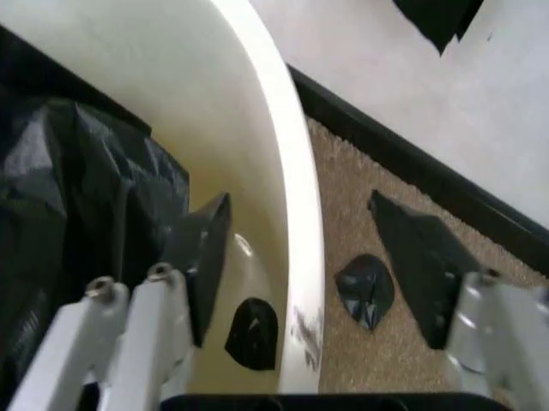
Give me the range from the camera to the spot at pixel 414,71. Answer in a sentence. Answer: Looking through the camera, the spot at pixel 414,71 is about 251 millimeters away.
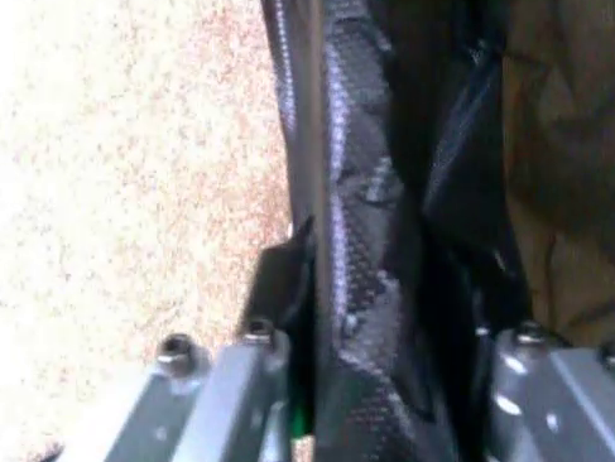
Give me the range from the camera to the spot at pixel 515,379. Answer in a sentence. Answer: Looking through the camera, the spot at pixel 515,379 is about 88 millimeters away.
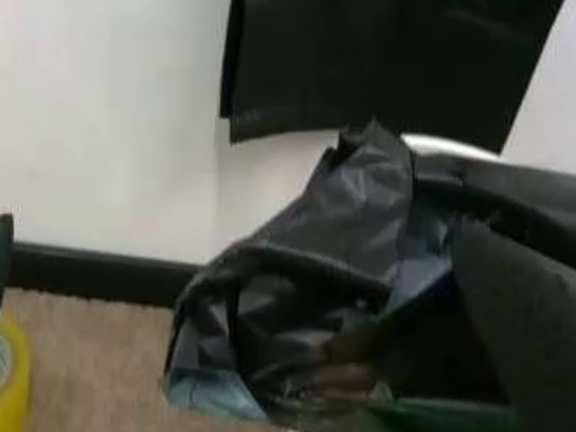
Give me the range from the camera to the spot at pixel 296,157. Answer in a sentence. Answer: Looking through the camera, the spot at pixel 296,157 is about 640 millimeters away.
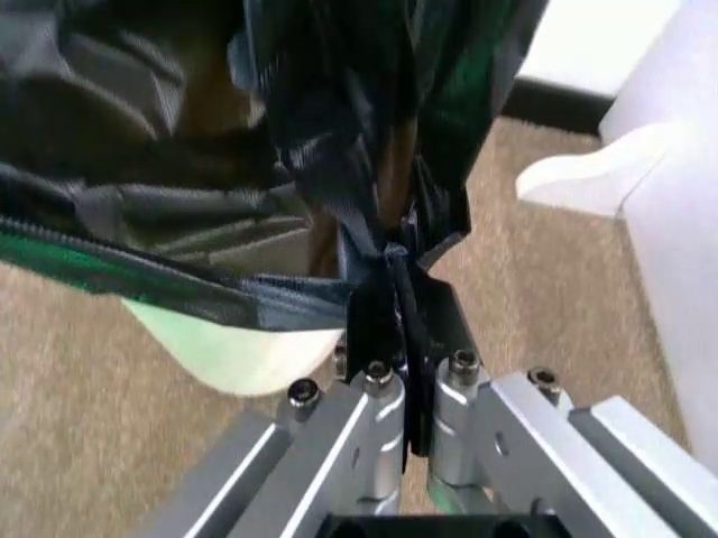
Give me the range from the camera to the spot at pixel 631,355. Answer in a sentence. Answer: Looking through the camera, the spot at pixel 631,355 is about 415 millimeters away.
